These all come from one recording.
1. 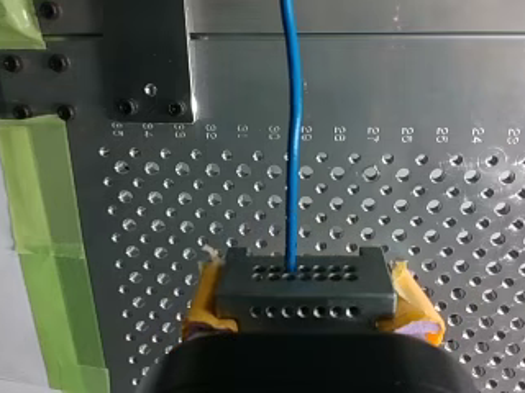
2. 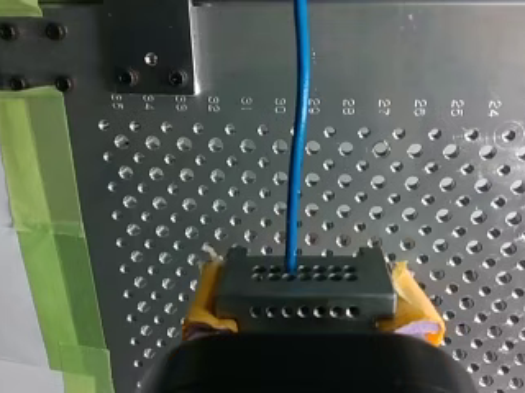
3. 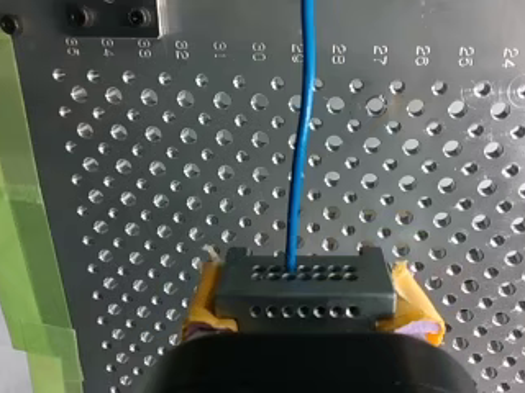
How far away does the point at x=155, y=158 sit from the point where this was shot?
Approximately 28.4 cm
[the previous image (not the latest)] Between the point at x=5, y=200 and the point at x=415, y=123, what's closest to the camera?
The point at x=415, y=123
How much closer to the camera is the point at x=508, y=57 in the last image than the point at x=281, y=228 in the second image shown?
9.0 cm
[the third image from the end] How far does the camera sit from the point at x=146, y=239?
Approximately 34.7 cm
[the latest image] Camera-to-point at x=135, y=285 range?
Approximately 32.3 cm
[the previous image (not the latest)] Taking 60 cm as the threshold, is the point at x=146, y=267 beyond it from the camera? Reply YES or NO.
NO
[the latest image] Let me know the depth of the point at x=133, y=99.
Approximately 27.4 cm
